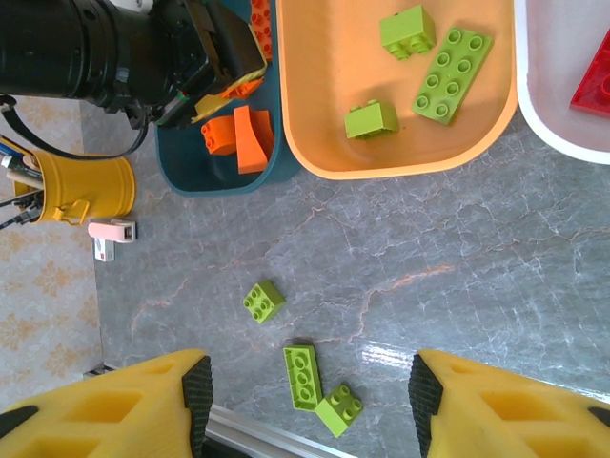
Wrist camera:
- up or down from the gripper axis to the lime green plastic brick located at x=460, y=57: up
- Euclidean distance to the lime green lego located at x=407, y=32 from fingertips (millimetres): 248
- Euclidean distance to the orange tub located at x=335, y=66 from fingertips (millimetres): 295
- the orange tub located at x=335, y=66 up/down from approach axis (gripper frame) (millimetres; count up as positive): 56
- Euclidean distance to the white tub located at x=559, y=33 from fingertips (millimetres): 265
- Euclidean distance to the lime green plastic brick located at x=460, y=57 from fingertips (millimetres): 252
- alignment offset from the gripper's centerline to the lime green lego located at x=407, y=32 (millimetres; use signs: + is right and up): 69, 81
